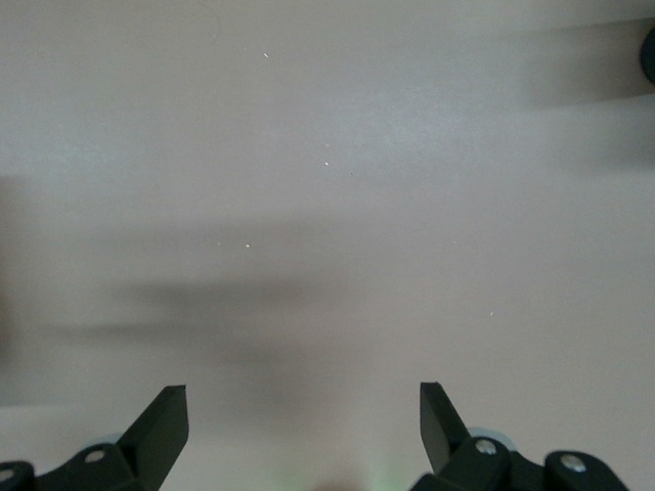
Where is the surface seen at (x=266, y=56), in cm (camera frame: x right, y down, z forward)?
(-8.9, -26.7, 55.3)

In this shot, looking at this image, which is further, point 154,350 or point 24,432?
point 24,432

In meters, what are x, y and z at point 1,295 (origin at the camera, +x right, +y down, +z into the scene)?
(-0.535, 0.078, 0.639)

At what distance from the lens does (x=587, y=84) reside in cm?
54.3

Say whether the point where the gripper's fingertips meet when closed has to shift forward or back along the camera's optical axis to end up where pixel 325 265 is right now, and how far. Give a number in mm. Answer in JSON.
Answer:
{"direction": "forward", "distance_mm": 444}

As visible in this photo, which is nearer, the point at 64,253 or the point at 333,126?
the point at 333,126

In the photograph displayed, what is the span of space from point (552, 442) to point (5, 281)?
36.75 inches

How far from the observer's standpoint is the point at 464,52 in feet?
1.78

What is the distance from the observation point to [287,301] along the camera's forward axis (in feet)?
2.04

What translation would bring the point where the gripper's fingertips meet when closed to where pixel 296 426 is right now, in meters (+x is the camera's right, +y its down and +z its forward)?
(-0.046, 0.242, 0.501)

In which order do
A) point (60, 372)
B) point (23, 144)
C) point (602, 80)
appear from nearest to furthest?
point (602, 80) → point (23, 144) → point (60, 372)

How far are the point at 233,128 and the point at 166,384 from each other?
1.418 feet

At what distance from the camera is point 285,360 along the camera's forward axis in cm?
64.2

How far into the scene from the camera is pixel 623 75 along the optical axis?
0.54m

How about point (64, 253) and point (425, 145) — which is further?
point (64, 253)

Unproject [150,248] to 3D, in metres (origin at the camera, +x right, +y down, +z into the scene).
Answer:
(-0.278, 0.001, 0.613)

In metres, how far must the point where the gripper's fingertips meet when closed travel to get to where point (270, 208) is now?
0.45

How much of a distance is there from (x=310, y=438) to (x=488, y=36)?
67.4cm

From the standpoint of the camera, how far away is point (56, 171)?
1.953 ft

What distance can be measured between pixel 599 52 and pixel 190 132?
0.58 metres

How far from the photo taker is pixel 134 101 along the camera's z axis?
571 mm

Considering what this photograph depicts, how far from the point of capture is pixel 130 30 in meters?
0.55

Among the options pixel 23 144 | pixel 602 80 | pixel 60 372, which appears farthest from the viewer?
pixel 60 372

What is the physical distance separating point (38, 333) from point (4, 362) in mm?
85

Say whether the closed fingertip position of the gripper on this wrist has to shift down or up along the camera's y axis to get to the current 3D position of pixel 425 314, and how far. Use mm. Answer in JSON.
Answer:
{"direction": "down", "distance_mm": 45}

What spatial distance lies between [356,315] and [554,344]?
1.031 feet

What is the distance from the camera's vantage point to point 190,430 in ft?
2.21
